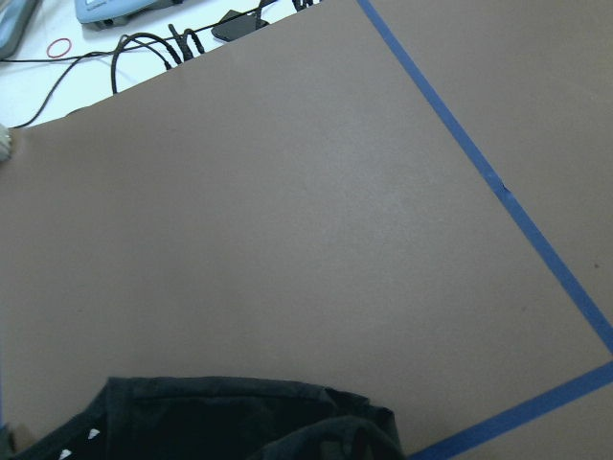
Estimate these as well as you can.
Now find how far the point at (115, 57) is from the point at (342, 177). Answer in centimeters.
About 29.5 centimeters.
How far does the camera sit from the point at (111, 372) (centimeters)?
About 31.7 centimeters.
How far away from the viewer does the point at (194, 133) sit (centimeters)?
About 40.2 centimeters.
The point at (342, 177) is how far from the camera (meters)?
About 0.351 meters.
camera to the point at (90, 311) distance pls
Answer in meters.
About 0.342 meters.
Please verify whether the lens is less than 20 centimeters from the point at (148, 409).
No.
